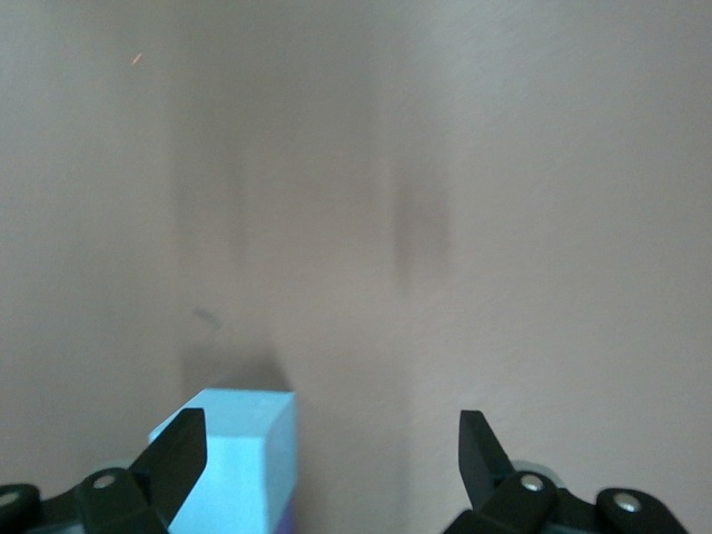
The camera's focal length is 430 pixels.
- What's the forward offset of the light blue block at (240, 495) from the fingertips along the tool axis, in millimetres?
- 39 millimetres
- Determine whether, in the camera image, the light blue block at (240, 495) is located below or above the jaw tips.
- below
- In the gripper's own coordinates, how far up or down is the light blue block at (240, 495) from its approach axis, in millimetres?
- 50 millimetres down
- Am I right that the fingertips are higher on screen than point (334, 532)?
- yes
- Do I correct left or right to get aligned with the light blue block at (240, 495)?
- left
